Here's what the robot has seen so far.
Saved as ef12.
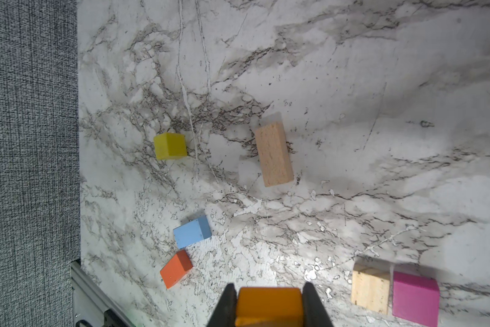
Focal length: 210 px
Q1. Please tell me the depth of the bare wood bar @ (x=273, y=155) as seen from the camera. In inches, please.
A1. 8.4 inches

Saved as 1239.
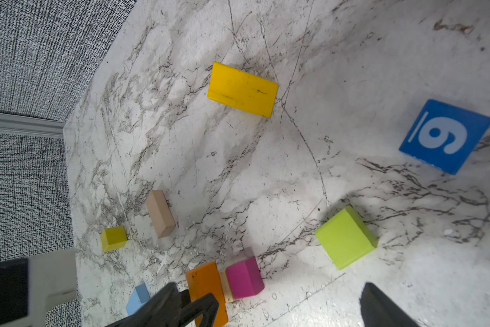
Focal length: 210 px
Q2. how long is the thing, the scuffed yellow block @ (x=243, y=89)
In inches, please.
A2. 2.3 inches

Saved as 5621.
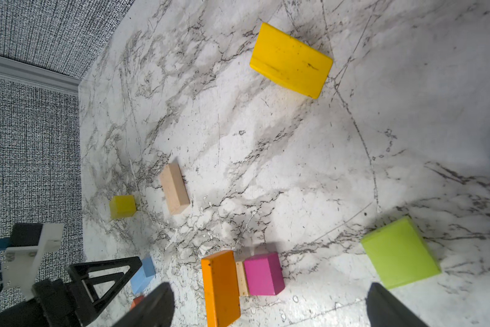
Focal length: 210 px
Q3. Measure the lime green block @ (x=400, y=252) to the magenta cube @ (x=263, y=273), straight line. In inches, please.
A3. 4.2 inches

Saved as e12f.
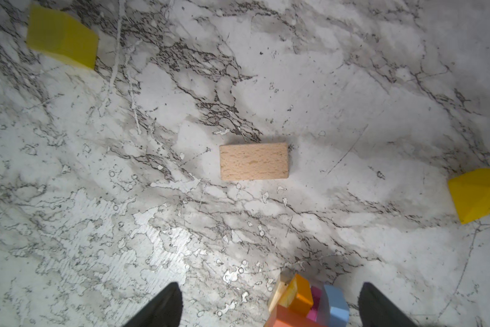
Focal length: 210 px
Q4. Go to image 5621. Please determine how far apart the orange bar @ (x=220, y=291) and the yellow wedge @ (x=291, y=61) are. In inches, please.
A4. 7.3 inches

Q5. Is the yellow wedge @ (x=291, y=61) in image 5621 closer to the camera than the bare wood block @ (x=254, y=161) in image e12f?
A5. Yes

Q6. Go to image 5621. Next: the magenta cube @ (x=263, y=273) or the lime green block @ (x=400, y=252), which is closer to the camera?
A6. The lime green block

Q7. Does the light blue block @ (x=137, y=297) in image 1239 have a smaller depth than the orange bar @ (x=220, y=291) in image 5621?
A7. No

